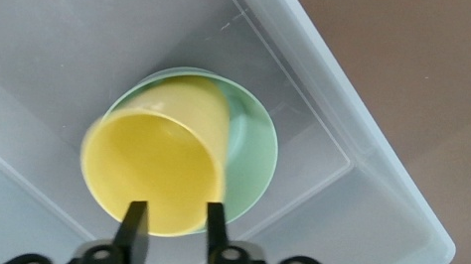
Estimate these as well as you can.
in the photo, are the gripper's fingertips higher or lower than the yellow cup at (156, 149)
lower

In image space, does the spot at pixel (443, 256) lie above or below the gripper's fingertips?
below

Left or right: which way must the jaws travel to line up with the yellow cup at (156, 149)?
left

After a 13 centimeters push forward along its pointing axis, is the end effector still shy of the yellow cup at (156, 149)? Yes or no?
no

